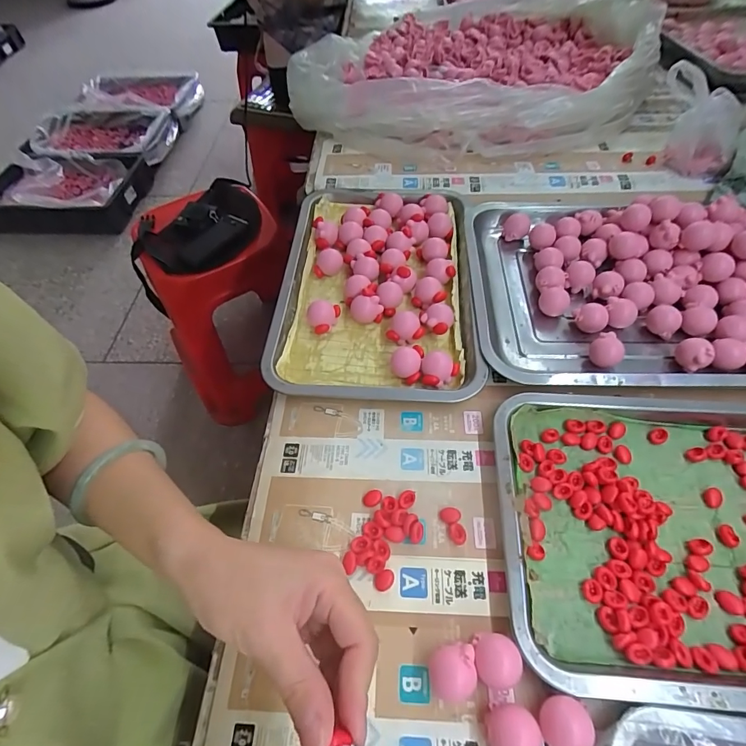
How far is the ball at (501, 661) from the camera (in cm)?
26.8
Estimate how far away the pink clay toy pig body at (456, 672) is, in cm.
26.3
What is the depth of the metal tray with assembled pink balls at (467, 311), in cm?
46.7
